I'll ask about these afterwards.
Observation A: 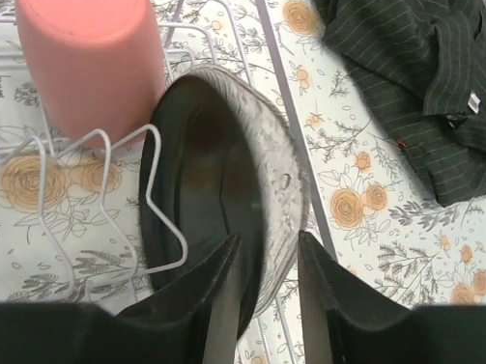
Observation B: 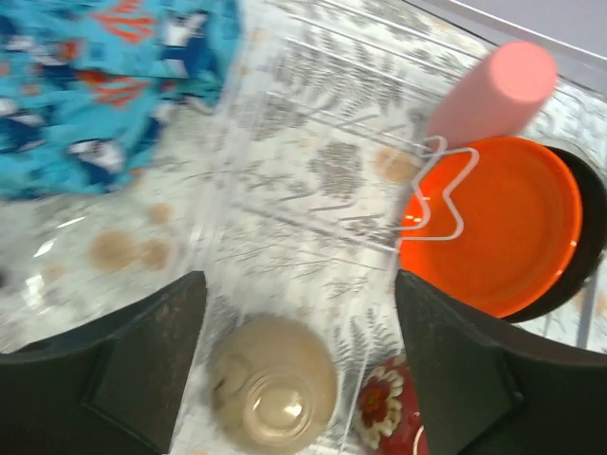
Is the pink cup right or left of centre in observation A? left
